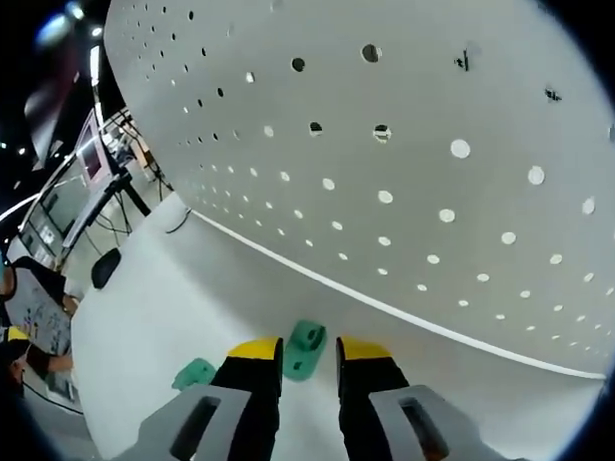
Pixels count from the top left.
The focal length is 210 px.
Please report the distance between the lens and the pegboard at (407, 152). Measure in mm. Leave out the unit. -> 57
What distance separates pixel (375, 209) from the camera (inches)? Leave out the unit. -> 3
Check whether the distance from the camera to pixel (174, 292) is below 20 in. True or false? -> True
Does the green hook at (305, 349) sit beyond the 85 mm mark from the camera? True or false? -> True
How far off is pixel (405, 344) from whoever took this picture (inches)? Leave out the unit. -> 5
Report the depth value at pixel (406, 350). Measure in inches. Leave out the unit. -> 5
